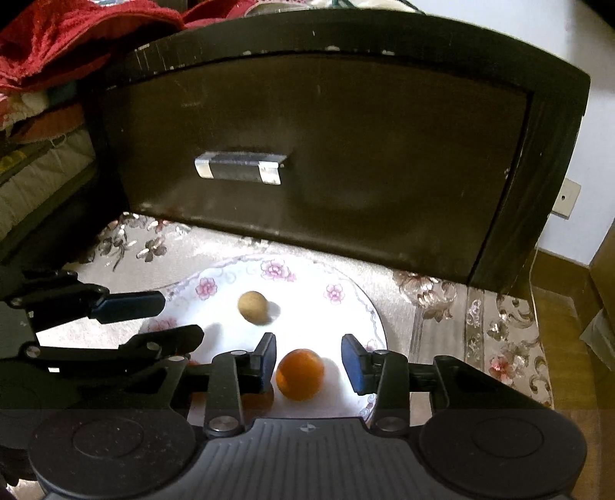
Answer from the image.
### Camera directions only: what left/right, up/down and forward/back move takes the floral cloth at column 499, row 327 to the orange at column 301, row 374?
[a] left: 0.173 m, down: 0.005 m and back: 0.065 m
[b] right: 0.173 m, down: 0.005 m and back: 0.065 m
[a]

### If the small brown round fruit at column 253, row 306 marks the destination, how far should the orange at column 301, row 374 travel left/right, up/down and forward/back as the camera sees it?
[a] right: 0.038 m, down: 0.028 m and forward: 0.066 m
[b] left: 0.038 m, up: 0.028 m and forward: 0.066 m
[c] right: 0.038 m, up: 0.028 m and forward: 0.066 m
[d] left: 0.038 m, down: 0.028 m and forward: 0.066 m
[b]

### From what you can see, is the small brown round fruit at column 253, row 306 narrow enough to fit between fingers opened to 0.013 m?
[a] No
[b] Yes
[a]

